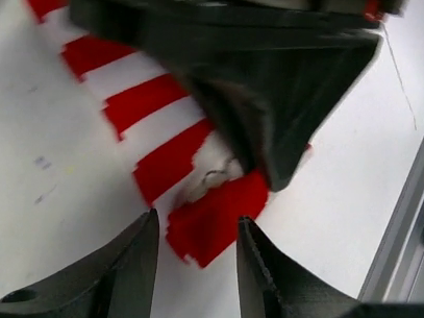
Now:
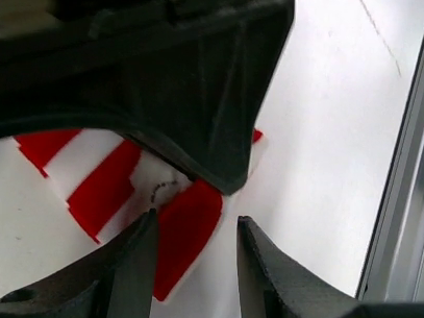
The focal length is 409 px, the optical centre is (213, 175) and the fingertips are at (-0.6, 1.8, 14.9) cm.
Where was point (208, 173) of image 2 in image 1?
[272, 165]
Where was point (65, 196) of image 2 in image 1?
[134, 160]
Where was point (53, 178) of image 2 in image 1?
[128, 143]
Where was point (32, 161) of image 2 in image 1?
[114, 123]
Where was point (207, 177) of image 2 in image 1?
[270, 168]
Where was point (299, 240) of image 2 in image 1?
[316, 247]
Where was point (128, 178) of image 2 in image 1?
[191, 157]
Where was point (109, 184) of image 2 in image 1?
[175, 158]
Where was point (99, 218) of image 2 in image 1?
[159, 187]
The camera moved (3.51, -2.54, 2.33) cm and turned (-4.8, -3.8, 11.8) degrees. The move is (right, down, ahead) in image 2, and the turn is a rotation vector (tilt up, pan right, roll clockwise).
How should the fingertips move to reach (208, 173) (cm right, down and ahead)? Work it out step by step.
In image 1: (272, 165)
Lens distortion: small
With the camera's turn undone = (272, 165) rotated by (4.8, 3.8, -11.8) degrees = (293, 116)
Shift in x = 293 - 208 = 85 px
Pixels from centre = 293 - 213 = 80 px
Depth = (focal length * move right - pixels from centre * move ahead) / shift = (409 * 3.51 - 80 * 2.33) / 85 = (1435.59 - 186.4) / 85 = 1249.19 / 85 = 14.7 cm
Right of the camera = (x - centre x) * depth / focal length = (208 - 213) * 14.7 / 409 = -0.2 cm
Down from the camera = (y - centre y) * depth / focal length = (173 - 175) * 14.7 / 409 = -0.1 cm
Offset = (right, down, depth) - fingertips = (-0.2, -0.1, 14.7) - (-0.6, 1.8, 14.9) = (0.4, -1.9, -0.2) cm
Between the fingers? maybe
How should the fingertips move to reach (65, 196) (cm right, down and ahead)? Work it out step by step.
In image 1: (134, 160)
Lens distortion: small
With the camera's turn undone = (134, 160) rotated by (4.8, 3.8, -11.8) degrees = (156, 140)
Shift in x = 156 - 65 = 91 px
Pixels from centre = 156 - 213 = -57 px
Depth = (focal length * move right - pixels from centre * move ahead) / shift = (409 * 3.51 - (-57) * 2.33) / 91 = (1435.59 - (-132.81)) / 91 = 1568.4 / 91 = 17.2 cm
Right of the camera = (x - centre x) * depth / focal length = (65 - 213) * 17.2 / 409 = -6.2 cm
Down from the camera = (y - centre y) * depth / focal length = (196 - 175) * 17.2 / 409 = 0.9 cm
Offset = (right, down, depth) - fingertips = (-6.2, 0.9, 17.2) - (-0.6, 1.8, 14.9) = (-5.6, -0.9, 2.3) cm
Between the fingers? no
